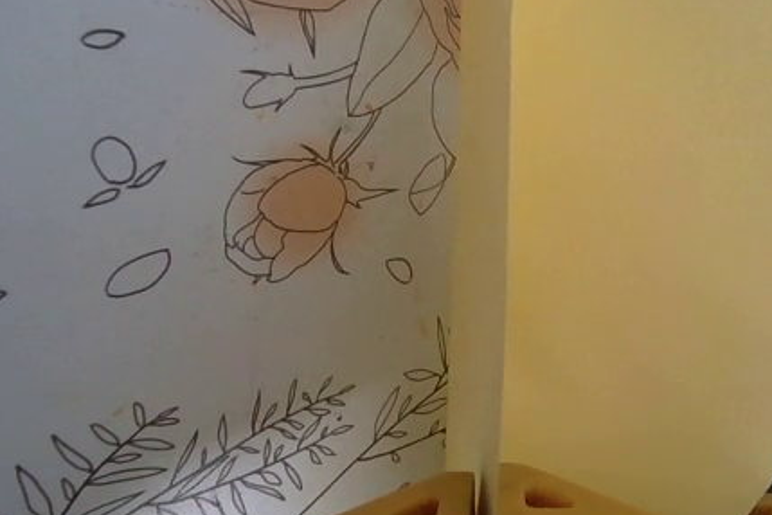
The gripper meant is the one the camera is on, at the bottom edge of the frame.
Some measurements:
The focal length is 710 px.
Work out how the tool tip must move in its own frame to touch the yellow paper at pixel (749, 173). Answer in a sentence.
Answer:
The move is 4.2 centimeters right, 3.3 centimeters up and 3.6 centimeters forward.
